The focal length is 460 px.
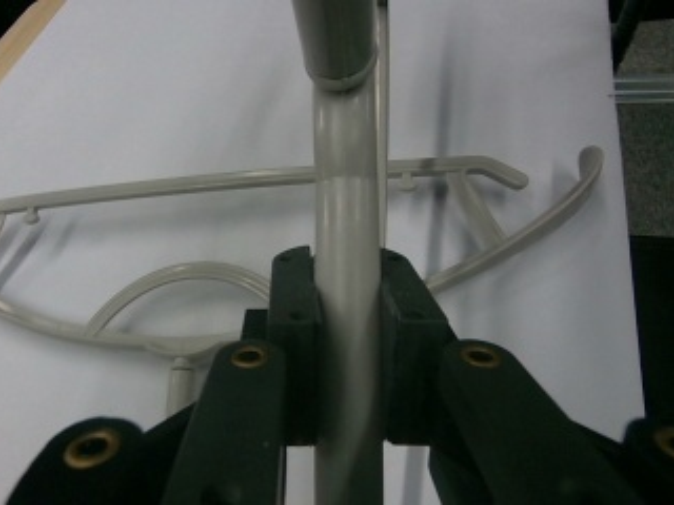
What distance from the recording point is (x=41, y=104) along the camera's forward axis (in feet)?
1.214

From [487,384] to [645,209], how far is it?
3.559 feet

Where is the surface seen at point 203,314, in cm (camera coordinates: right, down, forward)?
(-7.4, 3.4, 24.6)

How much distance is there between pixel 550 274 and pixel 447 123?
117 mm

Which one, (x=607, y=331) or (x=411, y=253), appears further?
(x=411, y=253)

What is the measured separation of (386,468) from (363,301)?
0.135 metres

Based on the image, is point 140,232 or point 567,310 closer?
point 567,310

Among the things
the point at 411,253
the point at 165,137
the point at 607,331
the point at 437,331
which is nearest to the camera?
the point at 437,331

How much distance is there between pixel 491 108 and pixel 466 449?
274 mm

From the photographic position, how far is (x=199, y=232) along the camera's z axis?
276mm

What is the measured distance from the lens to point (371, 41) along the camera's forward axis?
94 millimetres

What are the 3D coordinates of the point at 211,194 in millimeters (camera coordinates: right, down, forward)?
(-82, -38, 291)

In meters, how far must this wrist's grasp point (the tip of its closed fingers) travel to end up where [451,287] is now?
0.131

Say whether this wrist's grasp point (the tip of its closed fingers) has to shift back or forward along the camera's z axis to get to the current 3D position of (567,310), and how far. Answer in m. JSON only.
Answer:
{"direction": "forward", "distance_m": 0.109}

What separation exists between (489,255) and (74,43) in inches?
16.70

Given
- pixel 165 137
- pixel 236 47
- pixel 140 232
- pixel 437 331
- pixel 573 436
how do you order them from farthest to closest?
pixel 236 47 > pixel 165 137 > pixel 140 232 > pixel 437 331 > pixel 573 436

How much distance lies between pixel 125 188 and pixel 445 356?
0.822 ft

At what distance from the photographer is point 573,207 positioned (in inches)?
9.46

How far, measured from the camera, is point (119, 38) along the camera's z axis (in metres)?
0.405

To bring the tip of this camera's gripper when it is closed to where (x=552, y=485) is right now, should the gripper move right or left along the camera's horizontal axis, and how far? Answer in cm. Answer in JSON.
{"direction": "right", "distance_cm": 2.3}

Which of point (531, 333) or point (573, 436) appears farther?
point (531, 333)

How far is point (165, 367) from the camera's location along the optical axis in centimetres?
23.2

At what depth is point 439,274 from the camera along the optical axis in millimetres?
232

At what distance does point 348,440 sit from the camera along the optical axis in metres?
0.081

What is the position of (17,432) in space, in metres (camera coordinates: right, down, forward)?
(-0.166, 0.094, 0.222)

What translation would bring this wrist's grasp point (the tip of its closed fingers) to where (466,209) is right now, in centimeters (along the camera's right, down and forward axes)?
(6.8, -3.1, 13.6)

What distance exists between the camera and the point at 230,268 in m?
0.246
